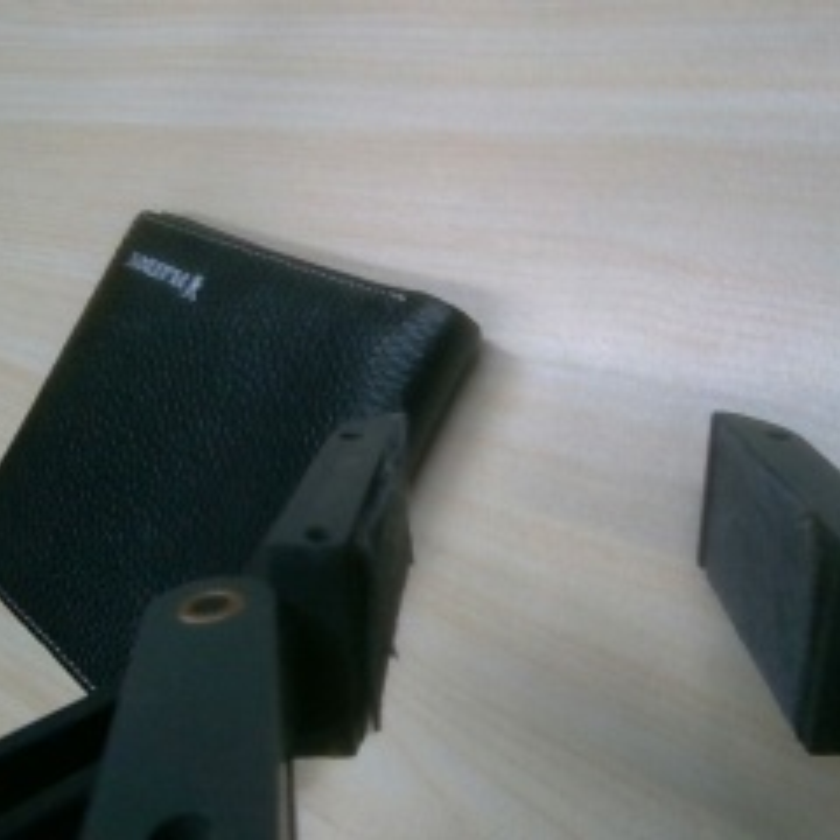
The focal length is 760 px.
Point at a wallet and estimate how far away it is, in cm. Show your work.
Location: (239, 348)
Endpoints: (81, 685), (318, 268)
Size in pixels = √((318 - 81)² + (685 - 268)²) = 480 px
Actual size ≈ 10.0 cm
Distance = focal length · actual size / size in pixels = 760 · 10.0 / 480 = 15.8 cm
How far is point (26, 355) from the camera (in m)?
0.218
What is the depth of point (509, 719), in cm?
12.3
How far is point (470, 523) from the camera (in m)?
0.136
